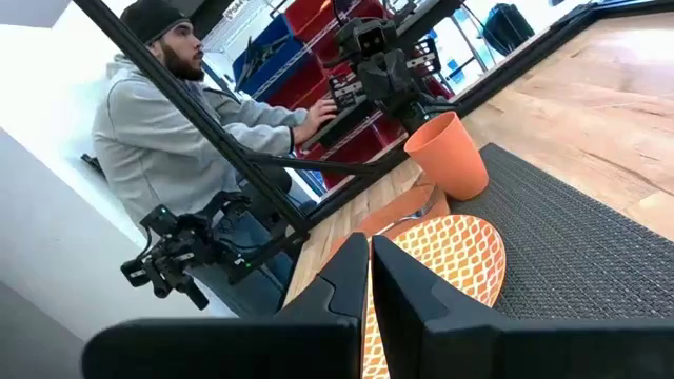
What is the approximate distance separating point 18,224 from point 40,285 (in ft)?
1.486

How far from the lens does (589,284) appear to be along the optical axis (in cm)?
25.6

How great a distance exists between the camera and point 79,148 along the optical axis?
227.0 cm

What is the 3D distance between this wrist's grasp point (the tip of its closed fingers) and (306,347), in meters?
0.076

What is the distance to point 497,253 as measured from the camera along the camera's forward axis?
1.045ft

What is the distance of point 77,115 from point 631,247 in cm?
288.8

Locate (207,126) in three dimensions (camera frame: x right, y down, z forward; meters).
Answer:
(-0.273, -0.136, 0.722)

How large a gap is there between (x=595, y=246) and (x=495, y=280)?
3.23 inches

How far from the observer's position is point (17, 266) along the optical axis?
227.6 cm

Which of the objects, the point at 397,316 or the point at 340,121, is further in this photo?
the point at 340,121

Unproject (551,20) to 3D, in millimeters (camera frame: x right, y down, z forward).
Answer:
(443, -353, 701)

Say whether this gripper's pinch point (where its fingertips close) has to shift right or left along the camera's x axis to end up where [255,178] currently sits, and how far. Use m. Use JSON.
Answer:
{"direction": "left", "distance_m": 0.198}

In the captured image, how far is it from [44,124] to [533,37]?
8.905ft

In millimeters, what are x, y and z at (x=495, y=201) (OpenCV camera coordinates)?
(191, 13, 412)

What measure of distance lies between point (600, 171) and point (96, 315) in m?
3.016

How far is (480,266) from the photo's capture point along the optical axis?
0.332 metres

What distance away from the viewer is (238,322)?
3.5 cm

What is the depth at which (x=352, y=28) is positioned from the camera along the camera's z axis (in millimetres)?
579

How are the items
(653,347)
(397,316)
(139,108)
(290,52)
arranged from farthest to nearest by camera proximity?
(290,52) → (139,108) → (397,316) → (653,347)

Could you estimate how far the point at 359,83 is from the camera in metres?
0.567

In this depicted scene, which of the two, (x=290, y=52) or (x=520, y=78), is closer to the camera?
(x=520, y=78)

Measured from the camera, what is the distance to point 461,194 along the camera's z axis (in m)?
0.456

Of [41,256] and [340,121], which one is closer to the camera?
[340,121]

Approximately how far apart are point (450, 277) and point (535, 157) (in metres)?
0.198

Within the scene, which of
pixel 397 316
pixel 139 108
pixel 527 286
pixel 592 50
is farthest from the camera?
pixel 139 108

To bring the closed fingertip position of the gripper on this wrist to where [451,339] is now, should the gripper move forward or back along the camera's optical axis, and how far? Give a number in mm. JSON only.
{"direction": "back", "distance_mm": 60}

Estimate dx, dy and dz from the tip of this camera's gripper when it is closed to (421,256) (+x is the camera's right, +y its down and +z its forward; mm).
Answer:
(91, 60, 304)
